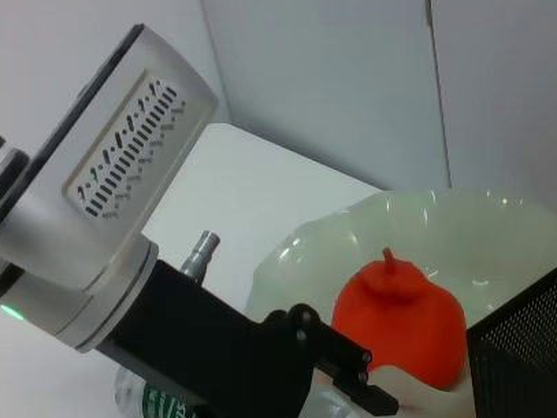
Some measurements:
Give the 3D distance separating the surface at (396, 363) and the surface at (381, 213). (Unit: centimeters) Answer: Looks like 15.5 centimeters.
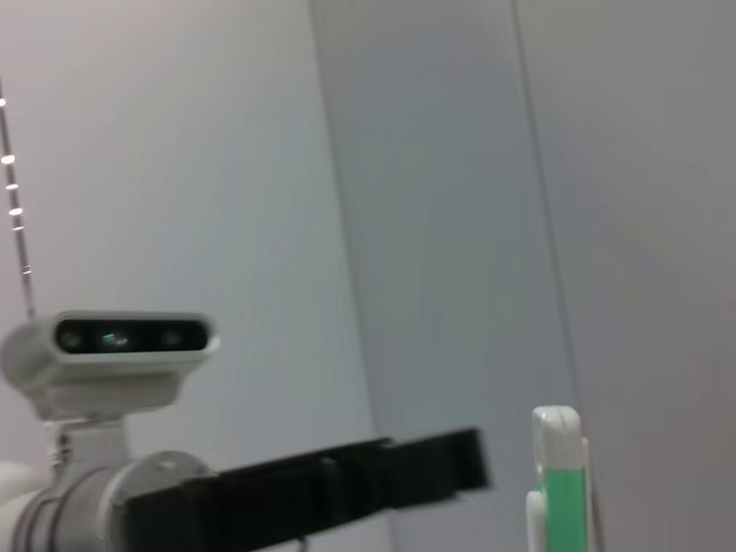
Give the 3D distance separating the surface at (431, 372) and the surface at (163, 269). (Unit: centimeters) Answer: Looks like 33.0 centimeters.
